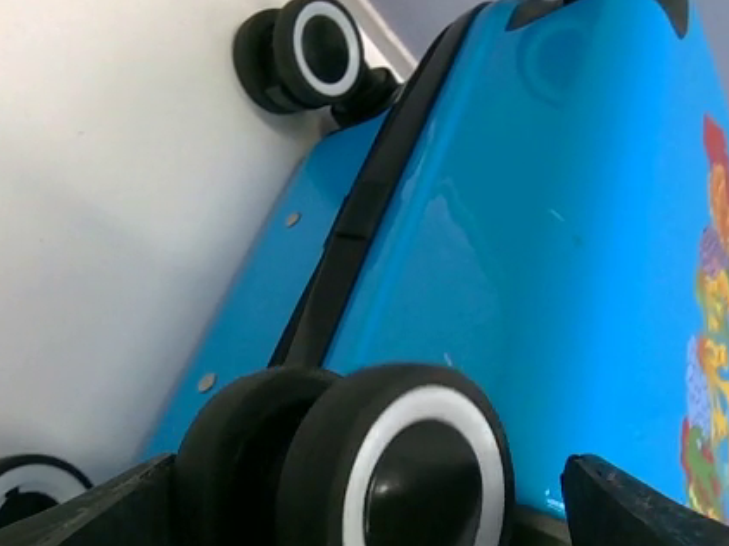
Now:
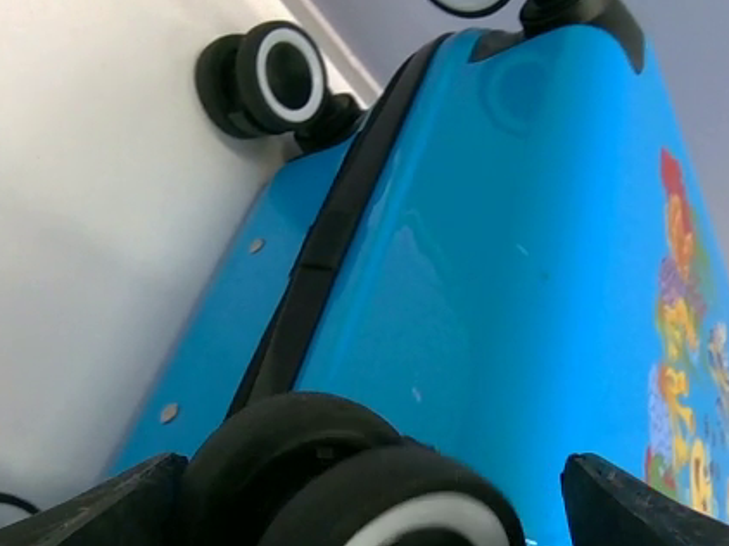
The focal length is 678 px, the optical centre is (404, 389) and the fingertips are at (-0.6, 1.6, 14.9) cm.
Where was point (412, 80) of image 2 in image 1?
[448, 51]
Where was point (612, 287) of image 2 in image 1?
[649, 254]
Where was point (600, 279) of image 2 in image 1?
[636, 244]
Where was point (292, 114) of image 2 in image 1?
[329, 88]
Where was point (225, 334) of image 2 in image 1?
[259, 309]
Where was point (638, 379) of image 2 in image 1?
[675, 348]
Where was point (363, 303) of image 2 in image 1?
[396, 270]
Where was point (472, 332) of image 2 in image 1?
[504, 298]
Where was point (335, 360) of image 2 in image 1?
[368, 327]
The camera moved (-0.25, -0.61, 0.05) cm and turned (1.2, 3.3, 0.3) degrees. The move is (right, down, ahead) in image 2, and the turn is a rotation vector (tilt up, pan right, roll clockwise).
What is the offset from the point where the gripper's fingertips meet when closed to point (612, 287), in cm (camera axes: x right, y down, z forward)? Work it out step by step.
Match in image 1: (649, 254)
Lens distortion: small
With the camera's turn undone = (649, 254) rotated by (-1.2, -3.3, -0.3) degrees = (604, 270)
Shift in y = 270 - 287 = -17 px
Pixels from centre = 270 - 389 = -119 px
Depth = (focal length * move down - pixels from centre * move ahead) / shift = (678 * (-0.61) - (-119) * 0.05) / (-17) = (-413.58 - (-5.95)) / (-17) = -407.63 / (-17) = 24.0 cm
Right of the camera = (x - centre x) * depth / focal length = (612 - 404) * 24.0 / 678 = 7.4 cm
Down from the camera = (y - centre y) * depth / focal length = (287 - 389) * 24.0 / 678 = -3.6 cm
Offset = (right, down, depth) - fingertips = (7.4, -3.6, 24.0) - (-0.6, 1.6, 14.9) = (8.0, -5.2, 9.1) cm
If I closed now, would that point be between the fingertips? no
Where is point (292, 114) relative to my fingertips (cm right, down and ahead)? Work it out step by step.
Match in image 1: (329, 88)
Lens distortion: small, but the shift is too small to rely on once the turn is undone
Depth ≈ 35.8 cm
Right of the camera = (x - centre x) * depth / focal length = (292 - 404) * 35.8 / 678 = -5.9 cm
Down from the camera = (y - centre y) * depth / focal length = (114 - 389) * 35.8 / 678 = -14.5 cm
Offset = (right, down, depth) - fingertips = (-5.9, -14.5, 35.8) - (-0.6, 1.6, 14.9) = (-5.3, -16.1, 20.9) cm
If I closed now, would that point be between the fingertips? no
